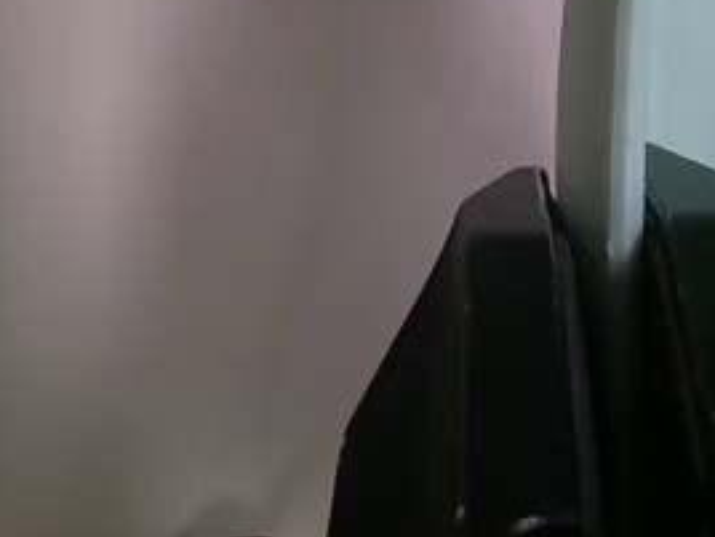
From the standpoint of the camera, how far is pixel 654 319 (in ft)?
0.228

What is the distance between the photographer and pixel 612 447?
0.237 feet

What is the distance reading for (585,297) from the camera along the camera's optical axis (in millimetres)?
75

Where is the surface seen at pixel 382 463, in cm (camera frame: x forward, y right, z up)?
(6.5, 0.2, -1.1)

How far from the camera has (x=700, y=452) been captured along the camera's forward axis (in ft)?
0.203

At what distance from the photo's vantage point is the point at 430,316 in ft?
0.233

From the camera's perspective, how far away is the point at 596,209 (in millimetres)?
75

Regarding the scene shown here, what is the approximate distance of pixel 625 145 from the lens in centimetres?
7.3

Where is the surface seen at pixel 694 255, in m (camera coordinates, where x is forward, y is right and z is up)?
(0.069, 0.023, 0.001)

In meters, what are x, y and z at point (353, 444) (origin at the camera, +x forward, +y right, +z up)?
(0.066, 0.000, -0.011)

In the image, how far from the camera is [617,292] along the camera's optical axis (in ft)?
0.240

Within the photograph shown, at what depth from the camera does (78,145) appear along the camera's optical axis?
0.689 feet
